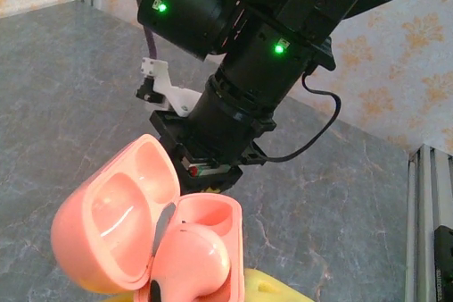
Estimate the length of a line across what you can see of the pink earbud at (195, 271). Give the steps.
True size ≈ 1.4 cm
Edge pixels: (153, 261), (226, 279)
Size in pixels = √((226 − 153)² + (279 − 261)²) = 75 px
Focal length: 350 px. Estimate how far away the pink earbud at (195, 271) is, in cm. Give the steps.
Depth = focal length × true size ÷ size in pixels = 350 × 1.4 ÷ 75 = 6.5 cm
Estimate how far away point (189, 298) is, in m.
0.065
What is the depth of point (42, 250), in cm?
30.5
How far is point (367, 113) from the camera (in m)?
0.619
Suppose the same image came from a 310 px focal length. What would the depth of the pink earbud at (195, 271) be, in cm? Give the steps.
Depth = focal length × true size ÷ size in pixels = 310 × 1.4 ÷ 75 = 5.8 cm
